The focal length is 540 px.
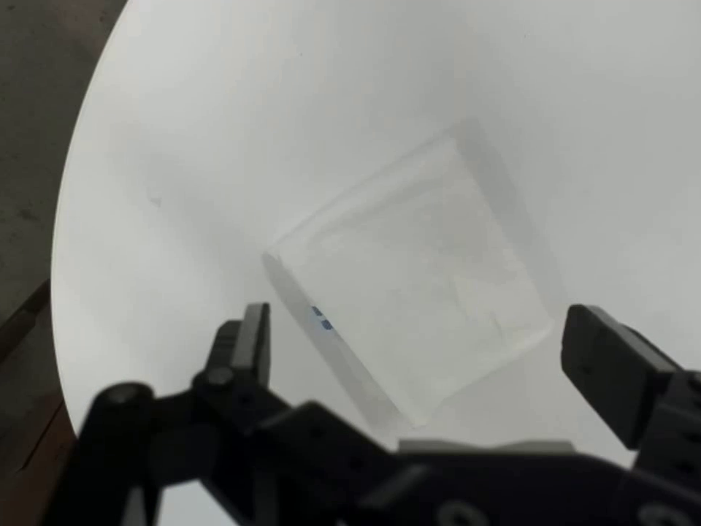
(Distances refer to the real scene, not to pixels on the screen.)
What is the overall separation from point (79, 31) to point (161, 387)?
34.55 inches

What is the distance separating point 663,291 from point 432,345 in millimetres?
200

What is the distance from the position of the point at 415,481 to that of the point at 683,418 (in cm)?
5.7

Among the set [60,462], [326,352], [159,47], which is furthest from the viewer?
[60,462]

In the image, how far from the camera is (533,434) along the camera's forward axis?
47.3 centimetres

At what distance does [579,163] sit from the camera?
15.46 inches

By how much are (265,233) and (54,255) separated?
0.160 meters

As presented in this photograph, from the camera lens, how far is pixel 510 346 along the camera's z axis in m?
0.367

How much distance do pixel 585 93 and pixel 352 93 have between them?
6.27 inches

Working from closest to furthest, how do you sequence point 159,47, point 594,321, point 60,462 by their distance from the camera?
point 594,321
point 159,47
point 60,462

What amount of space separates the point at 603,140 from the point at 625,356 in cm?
29.4

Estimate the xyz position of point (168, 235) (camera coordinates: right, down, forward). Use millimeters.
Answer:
(-135, -20, 389)

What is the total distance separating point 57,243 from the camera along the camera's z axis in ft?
1.269

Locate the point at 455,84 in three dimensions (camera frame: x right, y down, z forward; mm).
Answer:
(70, -121, 368)

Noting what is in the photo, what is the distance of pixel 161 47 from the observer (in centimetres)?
34.8

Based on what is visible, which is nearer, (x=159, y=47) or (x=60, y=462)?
(x=159, y=47)

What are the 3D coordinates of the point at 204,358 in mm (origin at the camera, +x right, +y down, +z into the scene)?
(-118, 77, 425)

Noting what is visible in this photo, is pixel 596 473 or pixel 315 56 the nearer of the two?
pixel 596 473

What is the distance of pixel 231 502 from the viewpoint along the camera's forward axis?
10.7 cm

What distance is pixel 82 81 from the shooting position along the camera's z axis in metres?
1.035

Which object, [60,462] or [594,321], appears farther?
[60,462]

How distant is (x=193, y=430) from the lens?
0.351 feet

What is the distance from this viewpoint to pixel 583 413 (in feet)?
1.543
